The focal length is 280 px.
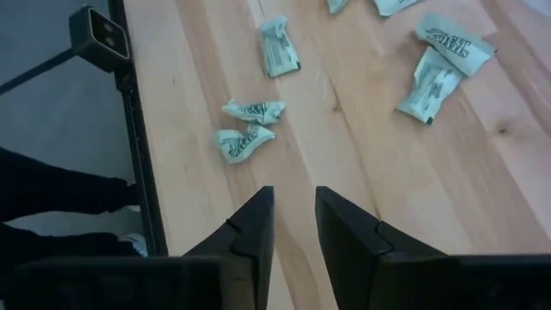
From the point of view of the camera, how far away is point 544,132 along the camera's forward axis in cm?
19.2

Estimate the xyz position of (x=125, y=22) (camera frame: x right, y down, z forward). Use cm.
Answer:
(-17.3, -15.2, 32.4)

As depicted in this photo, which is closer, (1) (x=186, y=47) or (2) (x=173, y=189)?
(2) (x=173, y=189)

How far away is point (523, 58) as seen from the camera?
0.206 metres

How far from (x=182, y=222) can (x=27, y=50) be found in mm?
2038

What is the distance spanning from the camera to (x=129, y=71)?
302 mm

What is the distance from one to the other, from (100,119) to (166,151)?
127.6cm

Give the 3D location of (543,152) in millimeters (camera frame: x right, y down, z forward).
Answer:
(185, 0, 190)

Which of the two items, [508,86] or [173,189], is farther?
[173,189]

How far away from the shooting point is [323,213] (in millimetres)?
95

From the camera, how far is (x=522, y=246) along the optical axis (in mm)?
182

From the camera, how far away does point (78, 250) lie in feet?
2.159

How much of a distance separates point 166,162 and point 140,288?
0.822ft

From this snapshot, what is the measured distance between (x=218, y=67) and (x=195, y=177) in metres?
0.110

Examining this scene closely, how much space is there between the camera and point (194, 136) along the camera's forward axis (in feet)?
0.876

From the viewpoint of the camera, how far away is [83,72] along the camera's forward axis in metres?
1.427

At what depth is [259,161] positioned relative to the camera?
0.243 metres

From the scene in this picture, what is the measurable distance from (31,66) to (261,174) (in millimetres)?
1982

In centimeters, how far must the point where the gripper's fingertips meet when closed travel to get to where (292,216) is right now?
12.1

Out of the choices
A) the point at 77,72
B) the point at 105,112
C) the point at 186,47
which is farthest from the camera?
the point at 77,72

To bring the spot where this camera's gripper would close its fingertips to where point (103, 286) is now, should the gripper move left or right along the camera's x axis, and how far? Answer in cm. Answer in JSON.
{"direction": "left", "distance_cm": 3.1}

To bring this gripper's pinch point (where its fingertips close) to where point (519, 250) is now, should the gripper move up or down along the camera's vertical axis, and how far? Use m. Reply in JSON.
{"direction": "down", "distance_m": 0.045}

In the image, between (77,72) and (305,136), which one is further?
(77,72)

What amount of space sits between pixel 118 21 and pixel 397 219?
1.181ft

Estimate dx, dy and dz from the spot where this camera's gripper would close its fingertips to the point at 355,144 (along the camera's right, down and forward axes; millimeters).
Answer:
(55, -26, 116)

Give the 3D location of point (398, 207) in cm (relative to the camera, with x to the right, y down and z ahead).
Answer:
(9.2, 4.0, 20.7)

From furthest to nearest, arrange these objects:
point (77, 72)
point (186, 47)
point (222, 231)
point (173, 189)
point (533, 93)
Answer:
point (77, 72) → point (186, 47) → point (173, 189) → point (533, 93) → point (222, 231)
